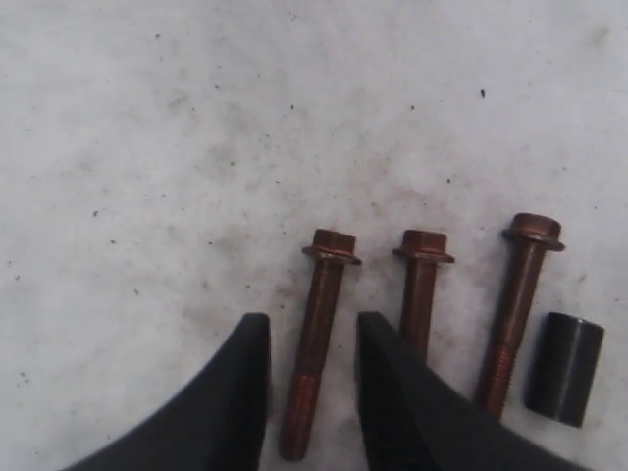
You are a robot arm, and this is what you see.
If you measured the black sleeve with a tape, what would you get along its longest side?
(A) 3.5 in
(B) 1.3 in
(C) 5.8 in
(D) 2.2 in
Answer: B
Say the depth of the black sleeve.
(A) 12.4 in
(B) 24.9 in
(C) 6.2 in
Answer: C
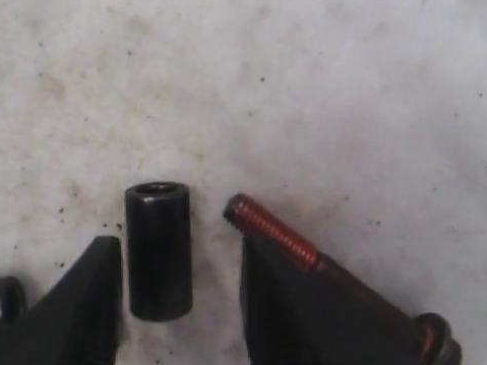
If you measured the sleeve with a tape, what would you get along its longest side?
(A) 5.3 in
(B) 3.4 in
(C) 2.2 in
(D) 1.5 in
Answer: D
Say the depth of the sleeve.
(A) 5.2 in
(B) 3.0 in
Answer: A
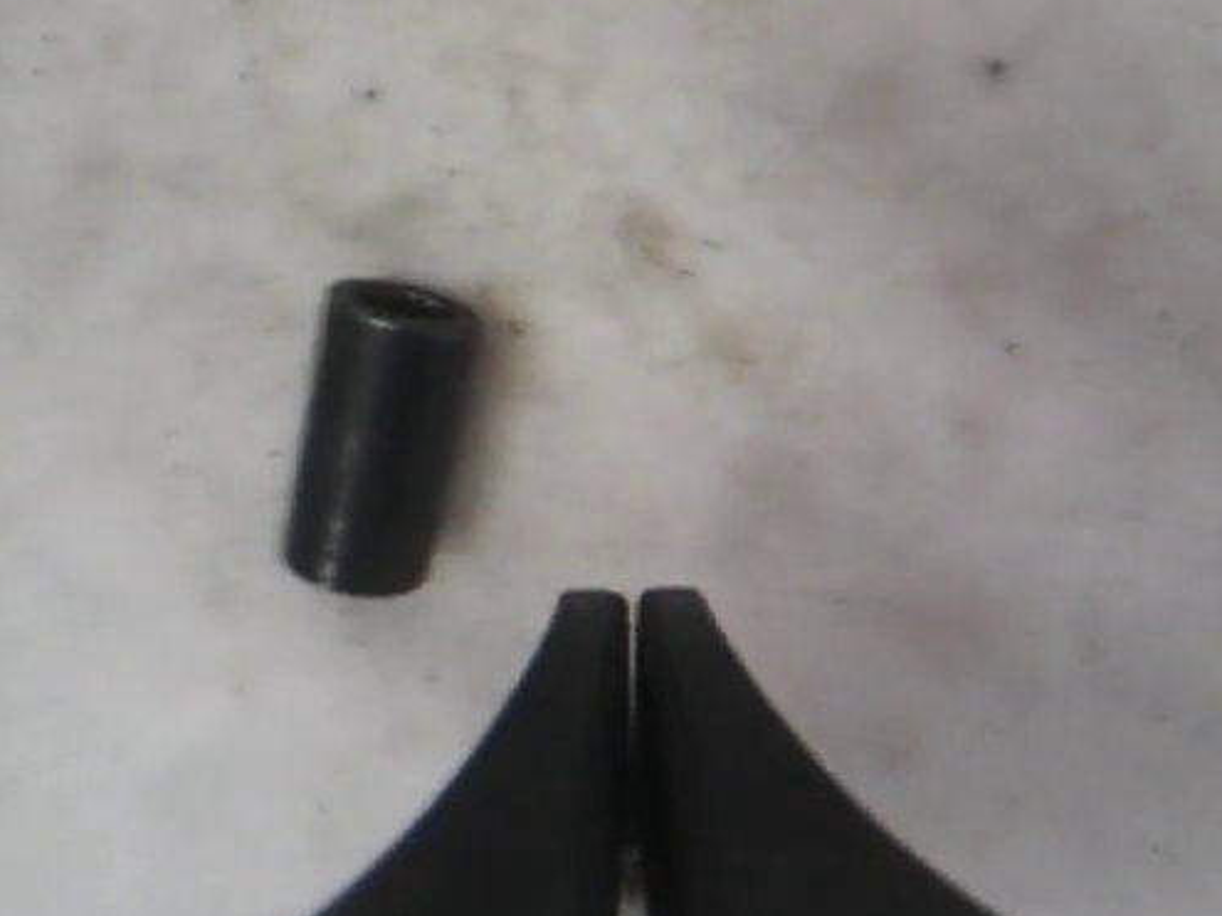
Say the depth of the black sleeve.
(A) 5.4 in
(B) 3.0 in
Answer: A
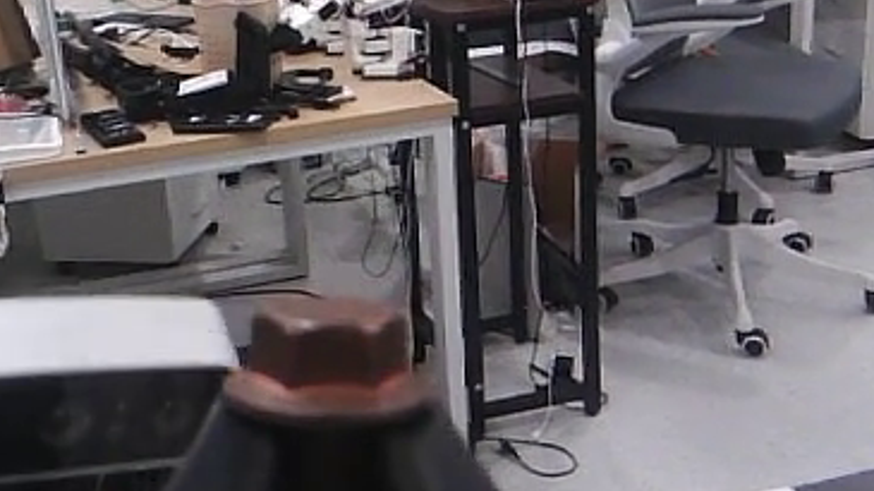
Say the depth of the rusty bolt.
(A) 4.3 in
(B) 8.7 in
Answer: A
